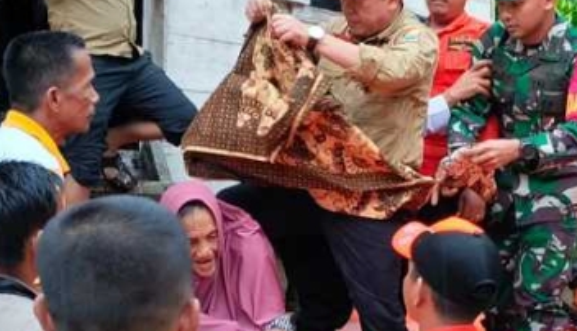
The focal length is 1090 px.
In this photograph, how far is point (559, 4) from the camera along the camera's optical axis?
34.7ft

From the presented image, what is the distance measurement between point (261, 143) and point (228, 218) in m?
0.31

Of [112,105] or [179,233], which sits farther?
[112,105]

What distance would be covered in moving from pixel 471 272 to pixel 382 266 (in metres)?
1.29

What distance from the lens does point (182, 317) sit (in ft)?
4.78

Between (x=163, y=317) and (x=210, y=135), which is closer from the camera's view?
(x=163, y=317)

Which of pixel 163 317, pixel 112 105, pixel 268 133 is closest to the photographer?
pixel 163 317

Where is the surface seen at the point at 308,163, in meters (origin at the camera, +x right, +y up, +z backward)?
(0.07, 0.01, -3.83)

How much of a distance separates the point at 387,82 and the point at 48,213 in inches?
62.6

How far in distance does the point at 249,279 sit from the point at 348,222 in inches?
15.8

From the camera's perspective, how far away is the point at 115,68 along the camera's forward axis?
486 cm

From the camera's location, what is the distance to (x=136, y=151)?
19.5ft

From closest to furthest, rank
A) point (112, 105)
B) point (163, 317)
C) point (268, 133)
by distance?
point (163, 317), point (268, 133), point (112, 105)

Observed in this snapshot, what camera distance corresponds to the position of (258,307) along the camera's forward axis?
3.78 metres

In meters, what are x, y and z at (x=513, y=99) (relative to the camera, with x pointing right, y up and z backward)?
(0.89, 0.26, -4.26)

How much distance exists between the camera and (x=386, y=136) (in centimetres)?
397

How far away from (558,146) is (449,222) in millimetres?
1460

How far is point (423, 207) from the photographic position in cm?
400

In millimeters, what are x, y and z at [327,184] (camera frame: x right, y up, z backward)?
(136, -66, -3820)

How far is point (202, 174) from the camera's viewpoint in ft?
12.9

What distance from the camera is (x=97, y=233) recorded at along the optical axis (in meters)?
1.42

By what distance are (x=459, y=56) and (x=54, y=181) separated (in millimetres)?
2564
